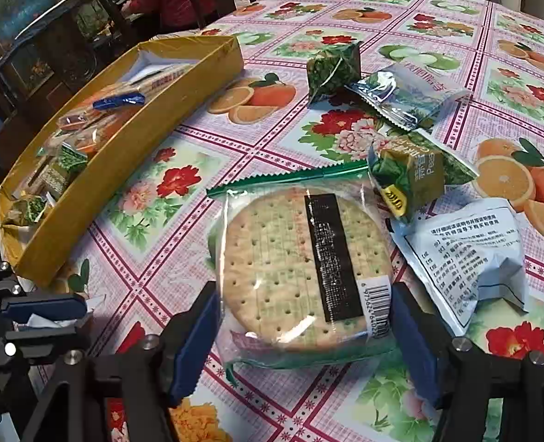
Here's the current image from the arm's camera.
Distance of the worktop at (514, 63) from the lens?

That's 189 mm.

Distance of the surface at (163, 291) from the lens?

That's 157 mm.

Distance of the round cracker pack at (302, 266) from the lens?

That's 107 mm.

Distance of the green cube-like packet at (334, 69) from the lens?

That's 180 mm.

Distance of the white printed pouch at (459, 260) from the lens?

That's 102 mm.

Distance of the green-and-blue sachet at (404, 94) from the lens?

That's 177 mm.

